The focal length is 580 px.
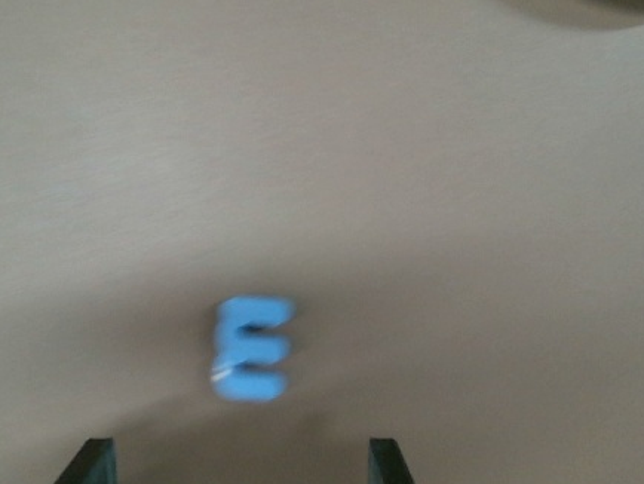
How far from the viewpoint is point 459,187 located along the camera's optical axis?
0.784 feet

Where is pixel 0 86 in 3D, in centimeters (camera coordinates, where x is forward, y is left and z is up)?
(19.6, 11.5, 5.5)

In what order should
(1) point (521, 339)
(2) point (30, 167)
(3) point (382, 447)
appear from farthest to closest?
(1) point (521, 339)
(2) point (30, 167)
(3) point (382, 447)

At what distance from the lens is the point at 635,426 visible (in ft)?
0.848

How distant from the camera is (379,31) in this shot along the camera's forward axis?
0.231m

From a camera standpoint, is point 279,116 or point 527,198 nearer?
point 279,116

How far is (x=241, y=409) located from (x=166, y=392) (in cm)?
2.9

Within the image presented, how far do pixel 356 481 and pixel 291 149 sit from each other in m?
0.133

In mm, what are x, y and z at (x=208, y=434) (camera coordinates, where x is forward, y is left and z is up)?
(213, 43, -72)

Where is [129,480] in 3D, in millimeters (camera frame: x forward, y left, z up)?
(206, 71, -88)

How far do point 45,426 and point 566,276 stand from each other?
0.215 meters

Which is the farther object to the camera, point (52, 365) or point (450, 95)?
point (450, 95)

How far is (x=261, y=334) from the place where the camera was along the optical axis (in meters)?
0.218

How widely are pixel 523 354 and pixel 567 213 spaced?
63mm

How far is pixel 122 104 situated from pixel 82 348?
9.0 centimetres

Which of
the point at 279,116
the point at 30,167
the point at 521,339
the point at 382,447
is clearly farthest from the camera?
the point at 521,339

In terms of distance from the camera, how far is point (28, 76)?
198 mm

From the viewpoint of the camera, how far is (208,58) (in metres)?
0.214

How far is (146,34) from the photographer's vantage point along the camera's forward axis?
0.684ft

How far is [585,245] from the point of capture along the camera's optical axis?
9.96 inches

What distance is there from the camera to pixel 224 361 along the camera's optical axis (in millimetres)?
209

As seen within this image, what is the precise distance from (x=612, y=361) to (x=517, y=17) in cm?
15.2

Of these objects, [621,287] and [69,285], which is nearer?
[69,285]
